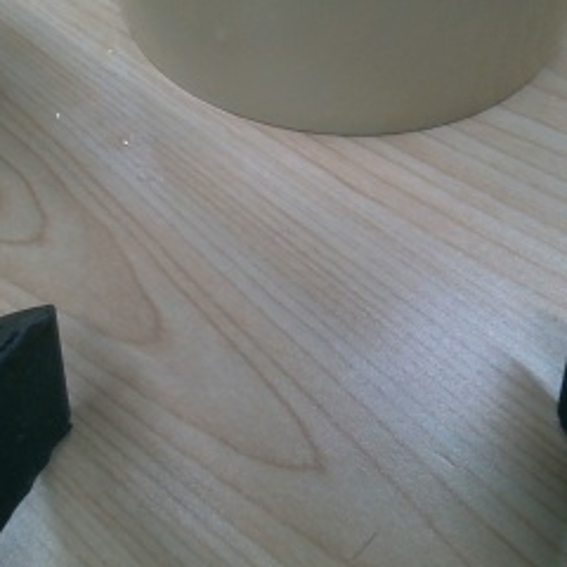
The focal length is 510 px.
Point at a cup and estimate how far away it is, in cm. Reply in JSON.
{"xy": [315, 64], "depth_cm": 11.0}
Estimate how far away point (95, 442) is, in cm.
9.4
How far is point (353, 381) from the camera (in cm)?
9.9
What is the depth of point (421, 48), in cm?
10.6
